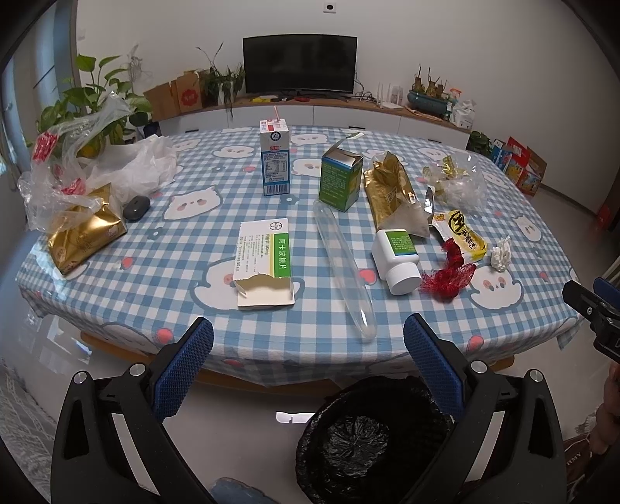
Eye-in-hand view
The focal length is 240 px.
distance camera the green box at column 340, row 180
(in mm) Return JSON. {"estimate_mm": 313}
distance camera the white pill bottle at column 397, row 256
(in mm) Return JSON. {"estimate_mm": 237}
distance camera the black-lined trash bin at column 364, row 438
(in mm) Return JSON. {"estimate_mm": 476}
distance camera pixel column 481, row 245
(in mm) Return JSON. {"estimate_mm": 294}
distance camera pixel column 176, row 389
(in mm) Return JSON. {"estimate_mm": 67}
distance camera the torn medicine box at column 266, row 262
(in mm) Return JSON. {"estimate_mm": 251}
